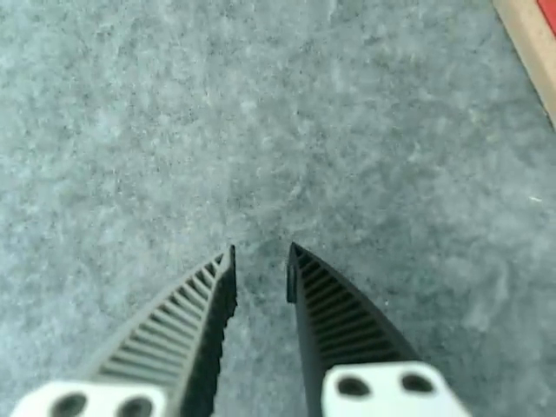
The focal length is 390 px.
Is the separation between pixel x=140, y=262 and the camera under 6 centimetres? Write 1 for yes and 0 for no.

0

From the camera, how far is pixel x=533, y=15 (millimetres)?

About 151 millimetres from the camera.

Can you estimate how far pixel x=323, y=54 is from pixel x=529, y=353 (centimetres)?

I get 13.5 centimetres.

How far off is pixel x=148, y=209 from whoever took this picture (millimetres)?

151 millimetres or so.

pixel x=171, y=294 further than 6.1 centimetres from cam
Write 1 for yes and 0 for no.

1

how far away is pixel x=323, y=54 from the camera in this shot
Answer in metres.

It's about 0.161 metres away.

